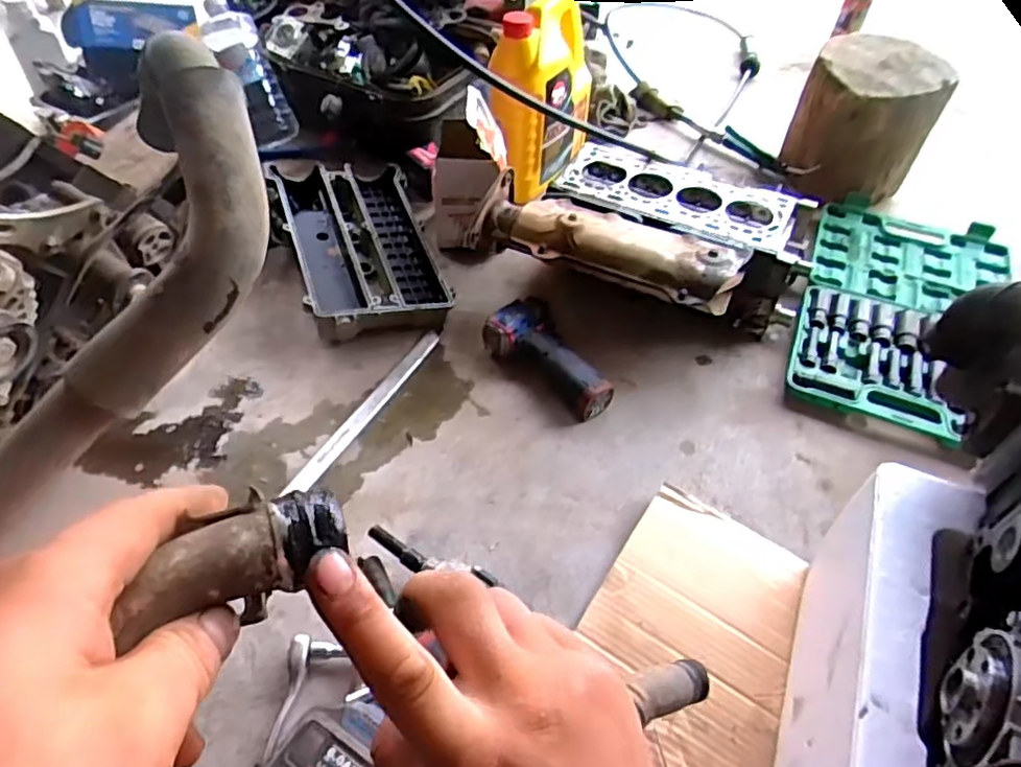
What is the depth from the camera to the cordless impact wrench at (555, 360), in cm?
92.9
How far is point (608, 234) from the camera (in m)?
0.895
